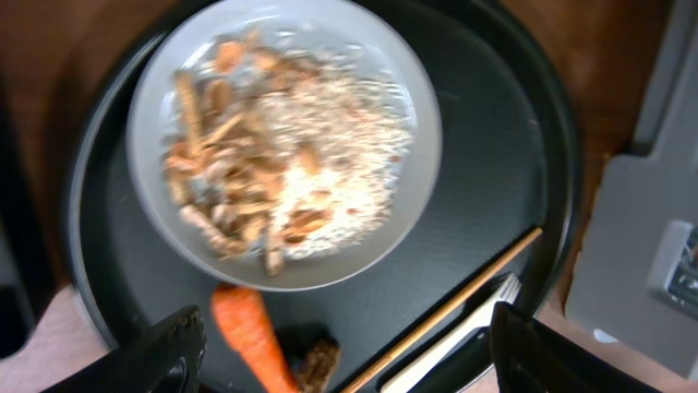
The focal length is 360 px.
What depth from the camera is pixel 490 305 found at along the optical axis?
1.002 ft

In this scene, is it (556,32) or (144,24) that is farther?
(556,32)

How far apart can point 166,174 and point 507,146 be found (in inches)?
9.45

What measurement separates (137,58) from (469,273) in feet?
0.909

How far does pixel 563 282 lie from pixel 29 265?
0.408m

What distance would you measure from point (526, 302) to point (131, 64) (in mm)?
341

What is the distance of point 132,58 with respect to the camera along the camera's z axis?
18.4 cm

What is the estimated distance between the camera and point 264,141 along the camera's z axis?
20.8 centimetres

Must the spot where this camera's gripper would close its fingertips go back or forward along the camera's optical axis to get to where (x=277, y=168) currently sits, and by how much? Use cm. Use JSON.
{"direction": "forward", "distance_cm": 11.5}

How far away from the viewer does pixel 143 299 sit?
24.5 cm

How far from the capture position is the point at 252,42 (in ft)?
0.667

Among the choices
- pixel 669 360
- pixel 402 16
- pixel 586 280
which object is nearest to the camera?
pixel 402 16

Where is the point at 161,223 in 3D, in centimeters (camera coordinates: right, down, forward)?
(-11.2, 1.6, 21.0)

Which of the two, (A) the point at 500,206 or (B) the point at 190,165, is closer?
(B) the point at 190,165

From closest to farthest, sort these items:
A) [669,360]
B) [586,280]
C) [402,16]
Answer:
1. [402,16]
2. [669,360]
3. [586,280]

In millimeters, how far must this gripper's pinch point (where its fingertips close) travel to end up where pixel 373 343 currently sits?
224

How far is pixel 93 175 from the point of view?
0.202 metres

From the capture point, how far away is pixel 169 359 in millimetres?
78

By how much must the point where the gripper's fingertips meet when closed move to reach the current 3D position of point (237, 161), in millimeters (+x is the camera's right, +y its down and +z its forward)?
(-66, -55, 115)

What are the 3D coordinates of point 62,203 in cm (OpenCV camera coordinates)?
(-16.3, 0.4, 19.9)

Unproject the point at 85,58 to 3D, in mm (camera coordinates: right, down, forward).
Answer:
(-150, -79, 199)

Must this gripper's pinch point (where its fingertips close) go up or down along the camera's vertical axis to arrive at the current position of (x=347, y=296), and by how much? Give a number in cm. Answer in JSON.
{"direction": "down", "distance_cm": 4.5}

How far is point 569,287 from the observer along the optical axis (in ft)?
1.103

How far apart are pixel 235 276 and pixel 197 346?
0.482 ft

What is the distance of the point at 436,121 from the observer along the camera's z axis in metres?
0.229

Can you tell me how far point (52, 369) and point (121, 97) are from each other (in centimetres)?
20.8

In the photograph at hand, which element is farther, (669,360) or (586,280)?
(586,280)
